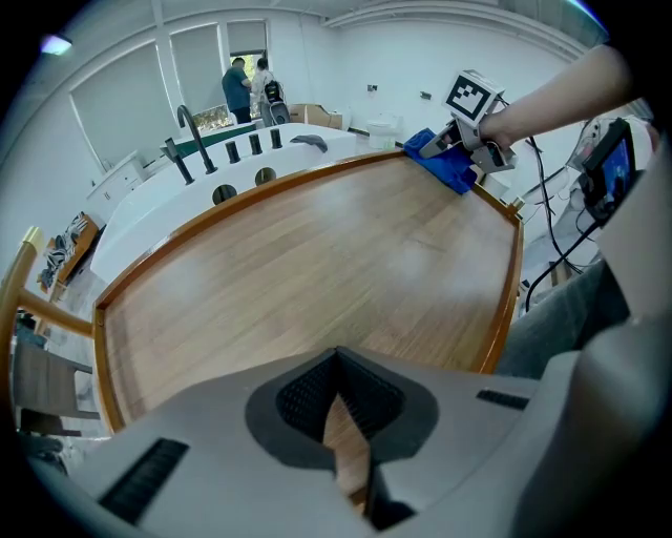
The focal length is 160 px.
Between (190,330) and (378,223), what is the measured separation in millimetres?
215

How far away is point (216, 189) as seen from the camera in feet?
1.73

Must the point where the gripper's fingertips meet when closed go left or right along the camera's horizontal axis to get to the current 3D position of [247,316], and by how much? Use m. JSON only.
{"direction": "left", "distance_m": 0.078}

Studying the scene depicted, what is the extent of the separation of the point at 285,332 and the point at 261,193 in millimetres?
162

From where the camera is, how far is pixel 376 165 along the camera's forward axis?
251mm

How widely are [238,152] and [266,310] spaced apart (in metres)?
0.84

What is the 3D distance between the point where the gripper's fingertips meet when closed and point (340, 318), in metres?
0.02

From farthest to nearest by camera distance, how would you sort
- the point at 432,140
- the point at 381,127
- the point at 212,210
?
the point at 381,127
the point at 432,140
the point at 212,210

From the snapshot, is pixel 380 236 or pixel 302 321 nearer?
pixel 302 321

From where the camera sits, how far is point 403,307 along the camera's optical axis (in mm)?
128

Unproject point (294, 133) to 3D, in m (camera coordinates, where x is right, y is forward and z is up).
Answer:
(-0.239, 0.759, 0.815)

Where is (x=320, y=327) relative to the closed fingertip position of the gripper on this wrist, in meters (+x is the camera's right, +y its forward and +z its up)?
(-0.019, 0.006, 0.011)

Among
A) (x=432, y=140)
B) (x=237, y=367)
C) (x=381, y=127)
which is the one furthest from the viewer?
(x=381, y=127)

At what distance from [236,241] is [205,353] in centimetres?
11.0

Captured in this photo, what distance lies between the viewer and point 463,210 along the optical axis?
0.694ft

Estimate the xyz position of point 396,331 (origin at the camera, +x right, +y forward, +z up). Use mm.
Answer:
(49, 118, -48)

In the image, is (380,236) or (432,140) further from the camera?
(432,140)

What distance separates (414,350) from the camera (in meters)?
0.11

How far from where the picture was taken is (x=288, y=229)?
0.528 feet

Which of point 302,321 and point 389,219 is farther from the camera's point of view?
point 389,219

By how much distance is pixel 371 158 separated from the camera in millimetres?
246

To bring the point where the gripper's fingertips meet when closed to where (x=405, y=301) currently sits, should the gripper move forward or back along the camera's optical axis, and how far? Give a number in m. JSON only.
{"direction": "forward", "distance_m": 0.021}

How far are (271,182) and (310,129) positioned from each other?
103.7 centimetres

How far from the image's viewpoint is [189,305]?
0.11 metres

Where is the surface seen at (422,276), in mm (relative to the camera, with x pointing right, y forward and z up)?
(86, 144, -6)

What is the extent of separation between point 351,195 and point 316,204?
49 mm

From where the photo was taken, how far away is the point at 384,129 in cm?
212.8
